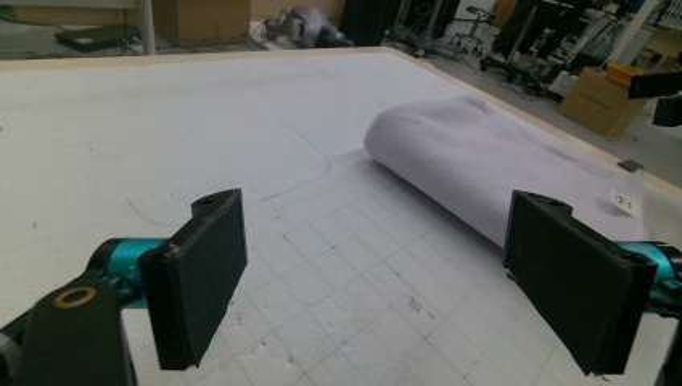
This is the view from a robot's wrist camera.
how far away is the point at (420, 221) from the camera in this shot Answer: 24.8 cm
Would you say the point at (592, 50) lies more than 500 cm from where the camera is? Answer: No
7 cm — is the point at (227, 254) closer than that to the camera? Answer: No
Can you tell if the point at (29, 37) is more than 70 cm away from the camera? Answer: Yes
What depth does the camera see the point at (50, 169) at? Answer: 20.8 cm
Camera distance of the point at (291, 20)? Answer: 236.3 cm
